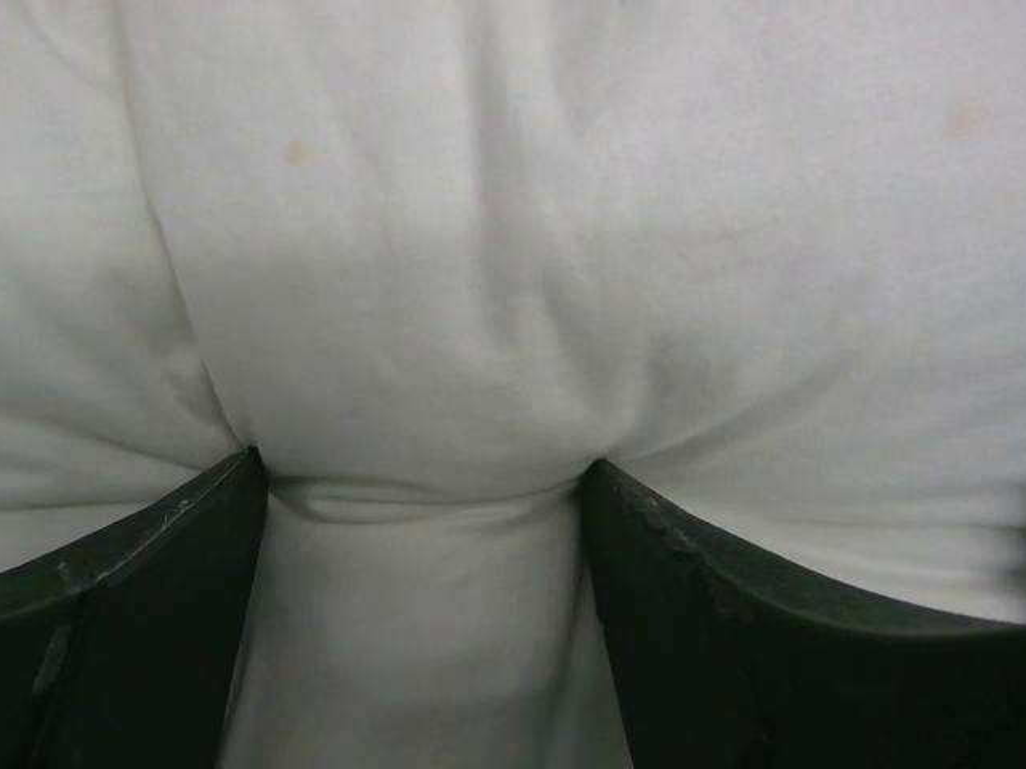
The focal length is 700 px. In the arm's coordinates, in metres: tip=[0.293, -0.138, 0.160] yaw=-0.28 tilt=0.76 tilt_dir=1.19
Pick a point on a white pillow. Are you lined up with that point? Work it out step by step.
White pillow: pixel (454, 247)
Spot straight below the gripper: (419, 473)
Error right in the picture: about 0.003 m
Error up in the picture: about 0.046 m
Picture right, in the arm's axes = (cos(yaw), sin(yaw)) = (cos(-0.28), sin(-0.28)) = (0.961, -0.276)
Picture up, in the arm's axes = (-sin(yaw), cos(yaw)) = (0.276, 0.961)
Move = error right * picture right + error up * picture up = 0.003 * (0.961, -0.276) + 0.046 * (0.276, 0.961) = (0.016, 0.043) m
Target = tip + move = (0.293, -0.138) + (0.016, 0.043) = (0.309, -0.095) m
Distance to move = sqrt(0.016^2 + 0.043^2) = 0.046 m
Lined up (within 0.02 m)? 0.046 >= 0.02, so no
